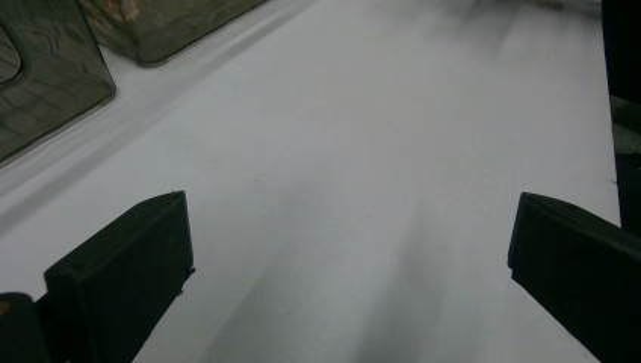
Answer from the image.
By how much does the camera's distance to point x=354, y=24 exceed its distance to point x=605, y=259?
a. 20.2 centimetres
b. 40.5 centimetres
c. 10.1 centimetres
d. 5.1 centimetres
a. 20.2 centimetres
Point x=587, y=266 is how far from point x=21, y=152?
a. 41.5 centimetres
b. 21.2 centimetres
b. 21.2 centimetres
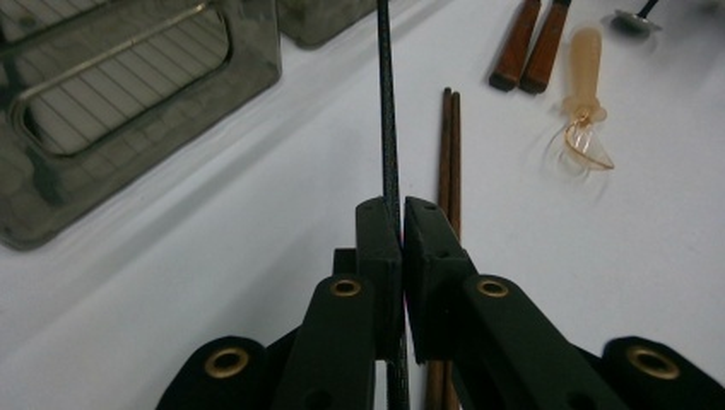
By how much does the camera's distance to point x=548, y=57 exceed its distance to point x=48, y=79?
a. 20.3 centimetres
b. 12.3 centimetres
b. 12.3 centimetres
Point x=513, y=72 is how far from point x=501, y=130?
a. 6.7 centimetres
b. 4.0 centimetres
b. 4.0 centimetres
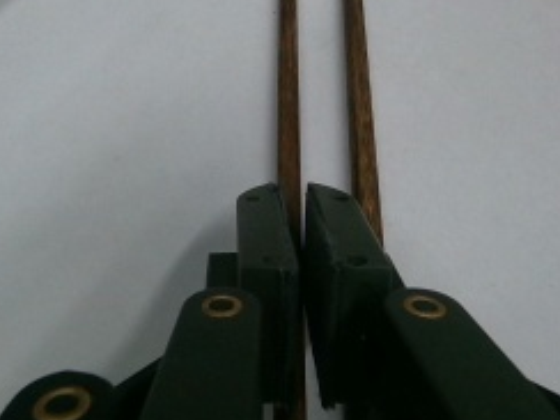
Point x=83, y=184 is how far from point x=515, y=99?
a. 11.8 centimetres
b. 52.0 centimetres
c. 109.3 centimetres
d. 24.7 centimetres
a. 11.8 centimetres
